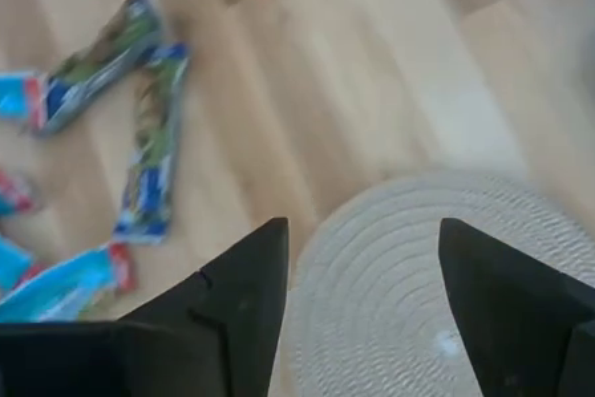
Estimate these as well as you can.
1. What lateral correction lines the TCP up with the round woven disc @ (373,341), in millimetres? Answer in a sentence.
The sideways correction needed to align the end effector with the round woven disc @ (373,341) is 18 mm to the right.
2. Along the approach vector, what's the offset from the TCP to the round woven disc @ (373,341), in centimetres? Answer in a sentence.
The approach depth from the fingertips to the round woven disc @ (373,341) is about 10.5 cm.
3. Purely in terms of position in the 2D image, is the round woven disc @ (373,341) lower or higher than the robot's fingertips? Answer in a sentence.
The round woven disc @ (373,341) is lower in the 2D image.
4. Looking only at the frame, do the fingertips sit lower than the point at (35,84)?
Yes.
